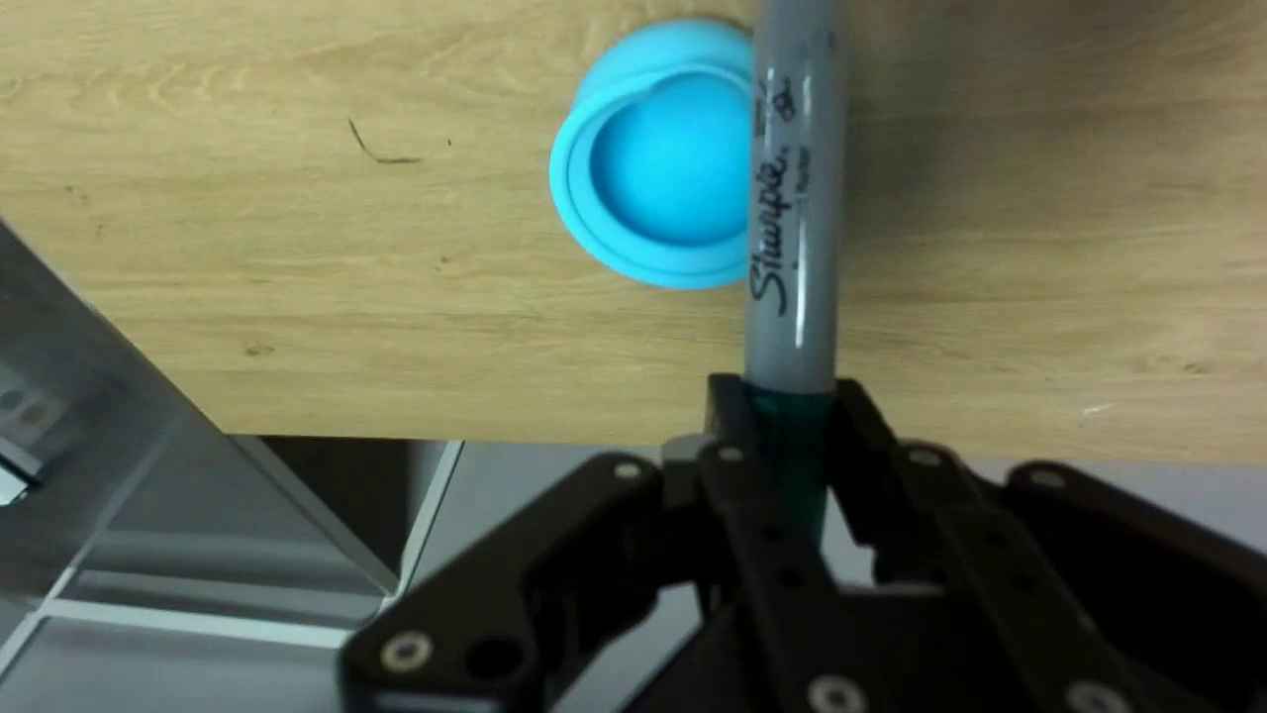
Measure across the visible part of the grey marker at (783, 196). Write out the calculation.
Real span: about 1.9 cm
Opposite edges: (750, 195), (842, 198)
Apparent span = sqrt((842 - 750)^2 + (198 - 195)^2) = 92 px
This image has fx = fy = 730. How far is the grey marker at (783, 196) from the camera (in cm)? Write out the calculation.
Distance = focal length * real span / apparent span = 730 * 1.9 / 92 = 15.1 cm
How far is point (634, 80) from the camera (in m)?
0.267
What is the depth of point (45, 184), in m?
0.445
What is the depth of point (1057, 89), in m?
0.304
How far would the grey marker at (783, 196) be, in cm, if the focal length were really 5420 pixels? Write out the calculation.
Distance = focal length * real span / apparent span = 5420 * 1.9 / 92 = 111.9 cm
